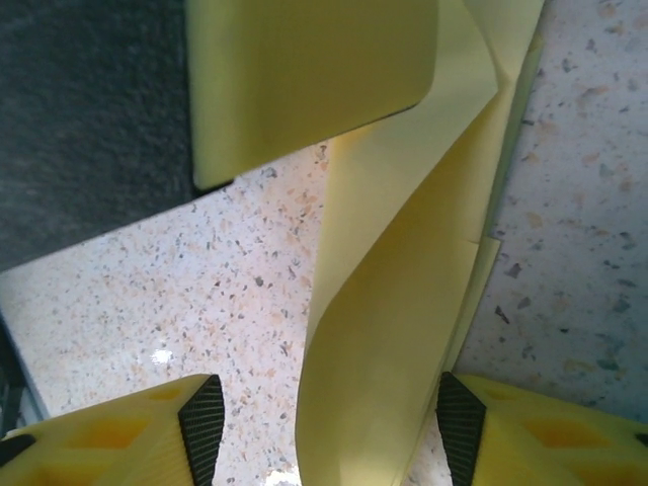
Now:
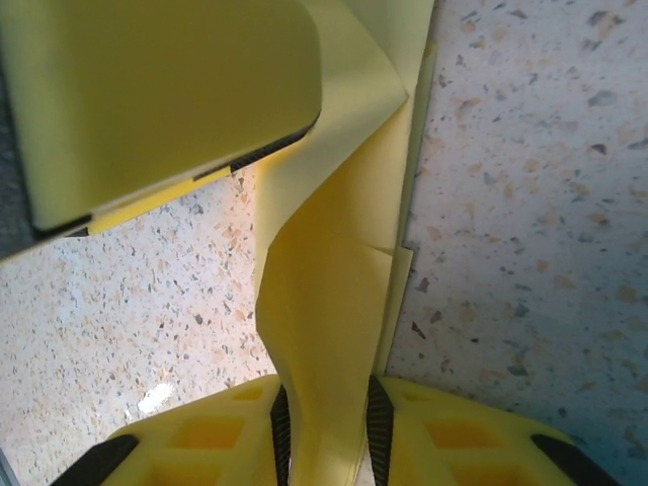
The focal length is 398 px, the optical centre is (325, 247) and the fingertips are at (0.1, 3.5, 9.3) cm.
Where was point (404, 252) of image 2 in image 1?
[491, 242]
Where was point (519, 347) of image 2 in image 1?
[614, 342]
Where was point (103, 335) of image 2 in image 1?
[153, 287]
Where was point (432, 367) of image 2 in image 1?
[513, 351]
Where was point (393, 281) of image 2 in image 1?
[477, 268]
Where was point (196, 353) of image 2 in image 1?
[253, 314]
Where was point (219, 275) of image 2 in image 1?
[287, 240]
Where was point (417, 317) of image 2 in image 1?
[503, 301]
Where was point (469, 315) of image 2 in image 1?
[561, 305]
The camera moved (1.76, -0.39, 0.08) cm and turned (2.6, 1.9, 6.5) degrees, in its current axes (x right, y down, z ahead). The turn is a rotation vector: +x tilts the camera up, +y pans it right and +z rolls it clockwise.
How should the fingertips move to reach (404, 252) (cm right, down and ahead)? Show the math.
Match in image 1: (491, 242)
Lens distortion: small
With the camera's turn undone = (491, 242) rotated by (-2.6, -1.9, -6.5) degrees = (475, 242)
Disparity in x = 475 - 404 = 71 px
Pixels from centre = 475 - 325 = 150 px
Depth = (focal length × move right - pixels from centre × move ahead) / disparity = (398 × 1.76 - 150 × 0.08) / 71 = (700.48 - 12) / 71 = 688.48 / 71 = 9.7 cm
Right of the camera = (x - centre x) × depth / focal length = (404 - 325) × 9.7 / 398 = 1.9 cm
Down from the camera = (y - centre y) × depth / focal length = (252 - 247) × 9.7 / 398 = 0.1 cm
From the fingertips = (right, down, depth) - fingertips = (1.9, 0.1, 9.7) - (0.1, 3.5, 9.3) = (1.8, -3.4, 0.4) cm
Is that point where the fingertips would close? no
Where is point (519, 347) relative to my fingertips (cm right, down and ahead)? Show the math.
Match in image 1: (614, 342)
Lens distortion: small
With the camera's turn undone = (614, 342) rotated by (-2.6, -1.9, -6.5) degrees = (607, 326)
Disparity in x = 607 - 519 = 88 px
Pixels from centre = 607 - 325 = 282 px
Depth = (focal length × move right - pixels from centre × move ahead) / disparity = (398 × 1.76 - 282 × 0.08) / 88 = (700.48 - 22.56) / 88 = 677.92 / 88 = 7.7 cm
Right of the camera = (x - centre x) × depth / focal length = (519 - 325) × 7.7 / 398 = 3.8 cm
Down from the camera = (y - centre y) × depth / focal length = (347 - 247) × 7.7 / 398 = 1.9 cm
From the fingertips = (right, down, depth) - fingertips = (3.8, 1.9, 7.7) - (0.1, 3.5, 9.3) = (3.7, -1.6, -1.6) cm
Is that point where the fingertips would close? no
